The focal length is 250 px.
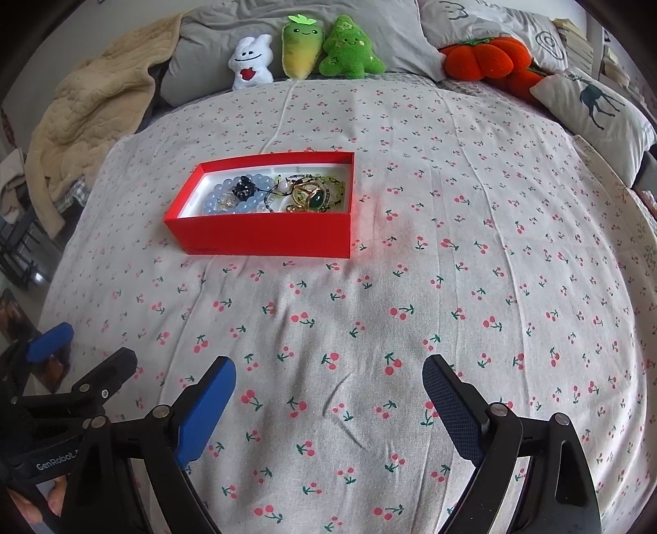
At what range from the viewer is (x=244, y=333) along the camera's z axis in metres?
0.196

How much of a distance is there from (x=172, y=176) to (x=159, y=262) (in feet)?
0.622

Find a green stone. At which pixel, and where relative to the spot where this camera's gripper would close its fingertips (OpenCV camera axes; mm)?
(315,200), offset (-13, -111, 76)

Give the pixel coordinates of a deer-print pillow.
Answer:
(596,111)

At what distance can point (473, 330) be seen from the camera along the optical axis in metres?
0.174

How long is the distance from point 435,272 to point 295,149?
0.243 meters

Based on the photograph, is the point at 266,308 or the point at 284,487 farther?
the point at 266,308

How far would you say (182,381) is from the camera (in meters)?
0.170

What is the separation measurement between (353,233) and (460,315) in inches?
4.93

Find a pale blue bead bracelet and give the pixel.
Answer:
[218, 199]

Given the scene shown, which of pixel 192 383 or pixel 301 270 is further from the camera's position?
pixel 301 270

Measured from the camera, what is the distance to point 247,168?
241 mm

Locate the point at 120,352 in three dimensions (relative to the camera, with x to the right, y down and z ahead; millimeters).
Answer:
(-123, 37, 108)

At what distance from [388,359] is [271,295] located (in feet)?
0.354

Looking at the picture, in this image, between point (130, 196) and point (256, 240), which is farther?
point (130, 196)

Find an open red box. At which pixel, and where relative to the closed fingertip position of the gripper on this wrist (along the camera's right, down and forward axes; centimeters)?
[263,234], offset (-5.7, -8.3, 7.8)

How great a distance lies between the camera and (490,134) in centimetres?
30.9

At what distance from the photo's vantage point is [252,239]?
0.704 ft

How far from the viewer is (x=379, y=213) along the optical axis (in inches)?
9.83

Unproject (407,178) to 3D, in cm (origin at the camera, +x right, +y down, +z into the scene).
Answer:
(9.1, -13.0, 26.7)

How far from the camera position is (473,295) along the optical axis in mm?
190

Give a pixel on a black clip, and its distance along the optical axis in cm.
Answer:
(245, 187), 21.7 cm

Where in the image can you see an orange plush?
(485, 58)
